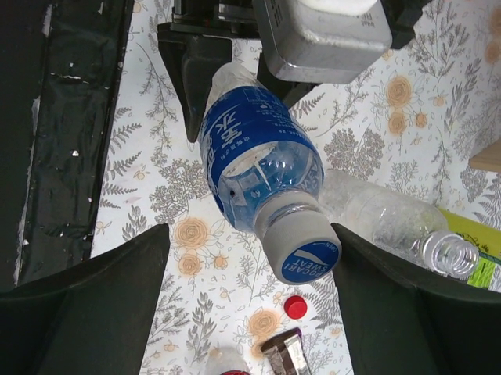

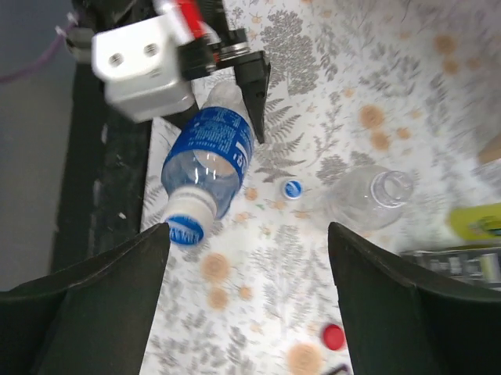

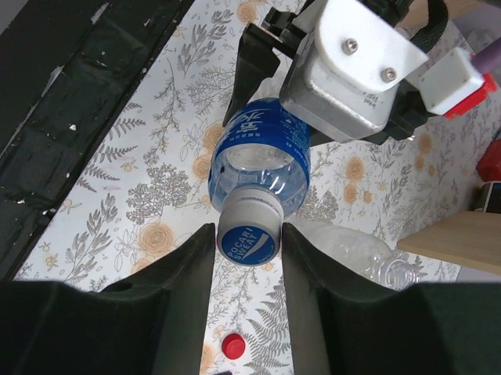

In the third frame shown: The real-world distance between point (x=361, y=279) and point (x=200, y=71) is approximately 36 centimeters.
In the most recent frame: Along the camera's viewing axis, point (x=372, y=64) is 12 centimeters out.
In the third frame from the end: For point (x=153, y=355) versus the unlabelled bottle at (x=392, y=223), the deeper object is point (x=153, y=355).
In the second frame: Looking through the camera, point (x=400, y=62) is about 49 centimeters away.
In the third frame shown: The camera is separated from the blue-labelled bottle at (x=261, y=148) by 17 centimeters.
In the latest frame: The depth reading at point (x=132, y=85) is 35 centimeters.
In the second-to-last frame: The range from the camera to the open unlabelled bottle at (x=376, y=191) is 25 centimeters.
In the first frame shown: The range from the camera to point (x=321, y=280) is 44 centimeters.
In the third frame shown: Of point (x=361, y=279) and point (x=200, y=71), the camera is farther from point (x=200, y=71).
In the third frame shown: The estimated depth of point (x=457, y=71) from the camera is 11 centimeters.
